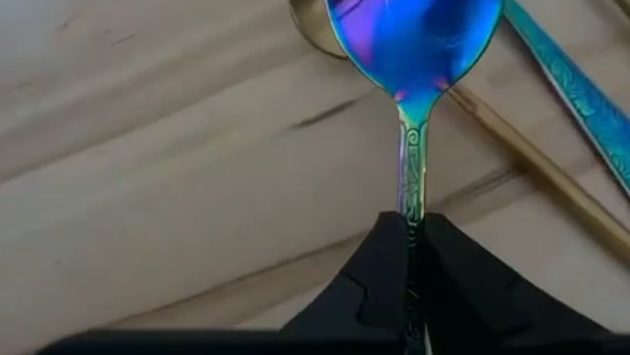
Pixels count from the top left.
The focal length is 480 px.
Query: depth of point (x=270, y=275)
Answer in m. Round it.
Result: It's about 0.13 m away.
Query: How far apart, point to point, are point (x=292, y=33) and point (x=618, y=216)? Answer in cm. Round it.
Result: ~11 cm
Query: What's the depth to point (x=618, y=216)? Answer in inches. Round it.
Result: Roughly 5 in from the viewpoint.
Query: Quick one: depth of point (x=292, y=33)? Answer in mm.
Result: Its depth is about 149 mm.
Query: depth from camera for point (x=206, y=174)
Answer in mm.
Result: Its depth is about 142 mm.
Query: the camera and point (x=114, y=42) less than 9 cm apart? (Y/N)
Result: N
